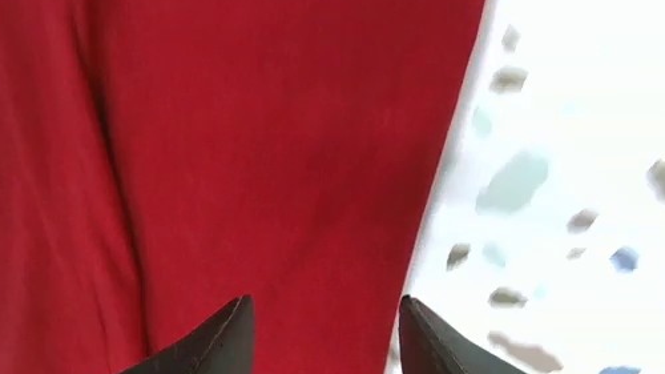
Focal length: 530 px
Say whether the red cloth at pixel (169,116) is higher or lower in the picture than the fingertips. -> The red cloth at pixel (169,116) is higher in the picture.
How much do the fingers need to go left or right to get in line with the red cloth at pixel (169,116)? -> It comes to 59 mm left.
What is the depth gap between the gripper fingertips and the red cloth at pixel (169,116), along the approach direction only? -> Around 80 mm to go.
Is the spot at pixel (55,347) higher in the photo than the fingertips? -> No.
